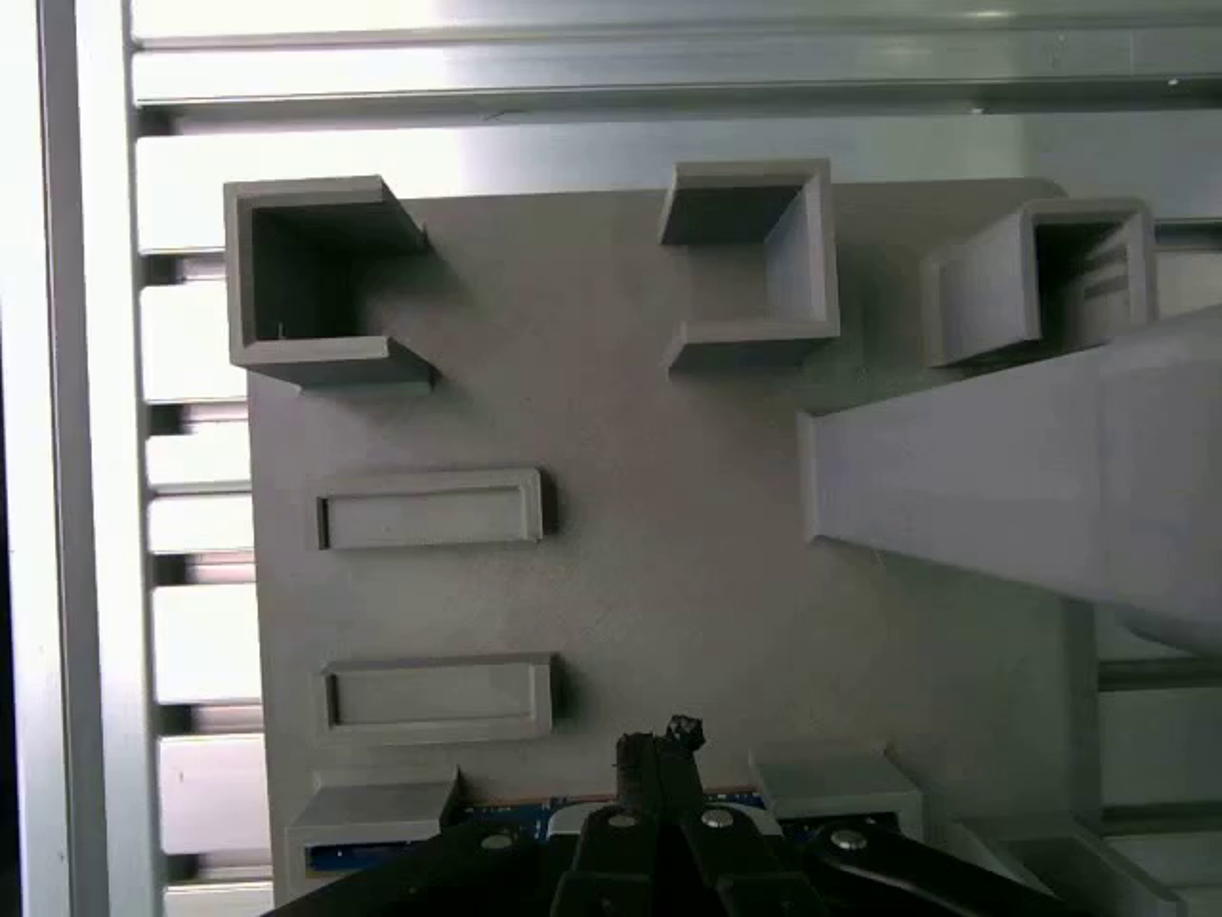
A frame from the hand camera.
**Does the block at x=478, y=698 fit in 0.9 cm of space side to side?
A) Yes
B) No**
B)

